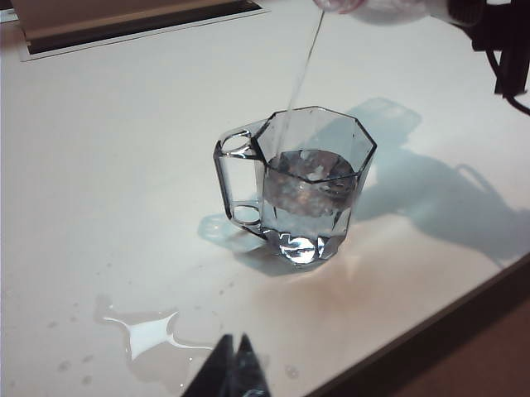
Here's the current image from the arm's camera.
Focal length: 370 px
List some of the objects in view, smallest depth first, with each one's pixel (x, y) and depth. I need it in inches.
- water puddle: [165, 349]; 10.0 in
- clear glass mug: [311, 165]; 11.5 in

